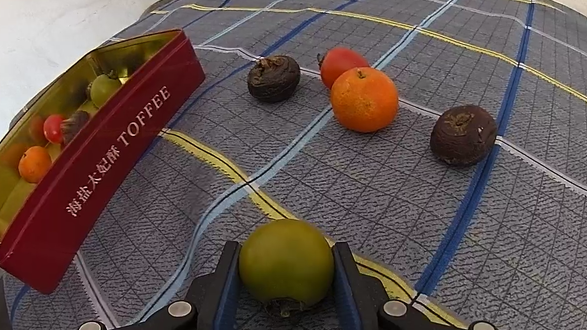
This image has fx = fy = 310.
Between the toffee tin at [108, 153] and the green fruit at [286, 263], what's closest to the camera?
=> The green fruit, it seems.
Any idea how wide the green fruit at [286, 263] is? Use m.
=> About 0.03 m across.
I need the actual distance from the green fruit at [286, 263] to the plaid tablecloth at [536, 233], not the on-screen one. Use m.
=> Roughly 0.12 m in a straight line.
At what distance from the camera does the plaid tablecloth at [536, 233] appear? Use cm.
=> Around 11 cm.
